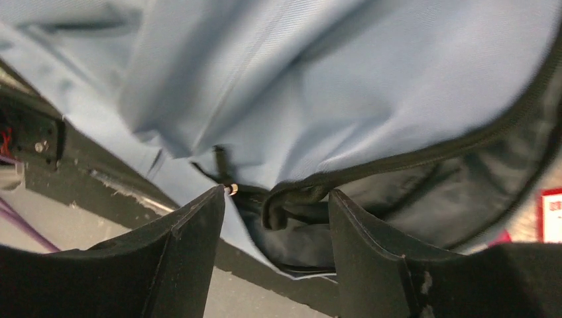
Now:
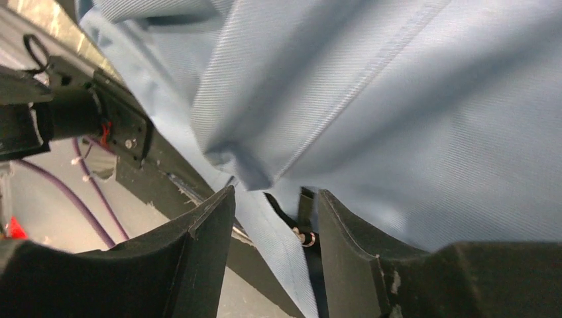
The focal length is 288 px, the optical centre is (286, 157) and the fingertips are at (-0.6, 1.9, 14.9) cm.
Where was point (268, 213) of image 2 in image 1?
[196, 179]
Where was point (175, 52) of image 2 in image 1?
[89, 52]
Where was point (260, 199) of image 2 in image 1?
[187, 168]
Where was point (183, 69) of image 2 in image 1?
[99, 67]
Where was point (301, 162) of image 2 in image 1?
[211, 129]
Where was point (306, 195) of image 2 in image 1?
[218, 151]
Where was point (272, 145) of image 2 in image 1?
[186, 120]
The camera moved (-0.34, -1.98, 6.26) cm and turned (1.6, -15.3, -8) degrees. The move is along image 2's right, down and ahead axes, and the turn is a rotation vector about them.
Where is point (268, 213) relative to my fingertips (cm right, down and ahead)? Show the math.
Same point in image 1: (196, 179)
Lens distortion: small
With the camera's turn undone = (196, 179) rotated by (-1.6, 15.3, 8) degrees = (273, 179)
Parallax in y = 179 - 213 = -34 px
Pixels from centre = 179 - 157 = 22 px
Depth = (focal length * move down - pixels from centre * move ahead) / parallax = (288 * (-1.98) - 22 * 6.26) / (-34) = (-570.24 - 137.72) / (-34) = -707.96 / (-34) = 20.8 cm
Right of the camera = (x - centre x) * depth / focal length = (268 - 286) * 20.8 / 288 = -1.3 cm
Down from the camera = (y - centre y) * depth / focal length = (213 - 157) * 20.8 / 288 = 4.0 cm
Offset = (right, down, depth) - fingertips = (-1.3, 4.0, 20.8) - (-0.6, 1.9, 14.9) = (-0.7, 2.1, 5.9) cm
Between the fingers? no
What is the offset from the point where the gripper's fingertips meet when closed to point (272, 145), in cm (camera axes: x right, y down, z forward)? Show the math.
Same point in image 1: (186, 120)
Lens distortion: small
With the camera's turn undone = (186, 120) rotated by (-1.6, 15.3, 8) degrees = (272, 122)
Parallax in y = 122 - 145 = -23 px
Pixels from centre = 122 - 157 = -35 px
Depth = (focal length * move down - pixels from centre * move ahead) / parallax = (288 * (-1.98) - (-35) * 6.26) / (-23) = (-570.24 - (-219.1)) / (-23) = -351.14 / (-23) = 15.3 cm
Right of the camera = (x - centre x) * depth / focal length = (272 - 286) * 15.3 / 288 = -0.7 cm
Down from the camera = (y - centre y) * depth / focal length = (145 - 157) * 15.3 / 288 = -0.6 cm
Offset = (right, down, depth) - fingertips = (-0.7, -0.6, 15.3) - (-0.6, 1.9, 14.9) = (-0.1, -2.5, 0.4) cm
Between the fingers? no
